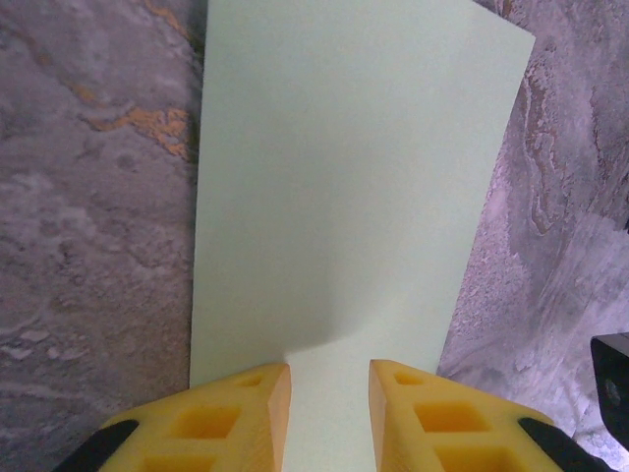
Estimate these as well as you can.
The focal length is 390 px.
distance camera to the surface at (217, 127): 6.1 cm
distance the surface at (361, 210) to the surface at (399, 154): 1.6 cm
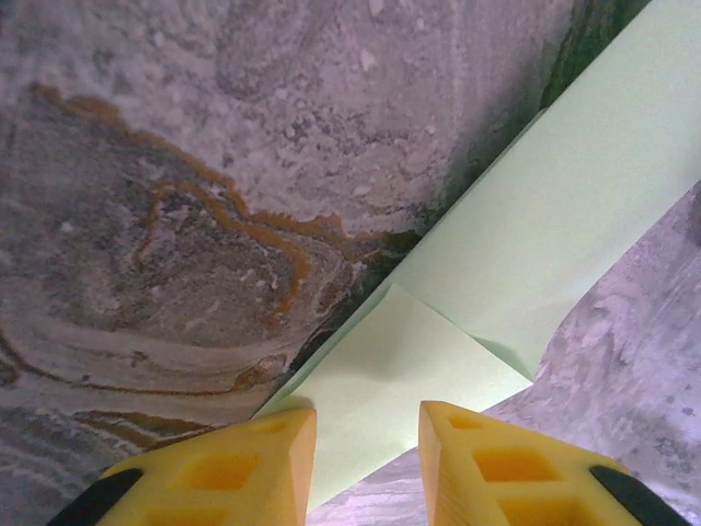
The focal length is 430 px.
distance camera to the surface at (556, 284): 12.8 cm
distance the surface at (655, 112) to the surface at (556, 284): 5.2 cm
